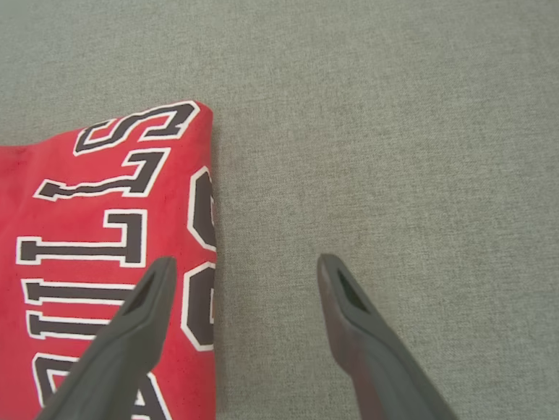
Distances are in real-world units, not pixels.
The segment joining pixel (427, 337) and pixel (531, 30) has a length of 182 millimetres.
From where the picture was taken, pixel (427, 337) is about 161 millimetres away.
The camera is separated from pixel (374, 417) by 66 millimetres.
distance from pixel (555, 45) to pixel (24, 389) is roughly 330 millimetres
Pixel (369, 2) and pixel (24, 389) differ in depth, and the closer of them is pixel (24, 389).
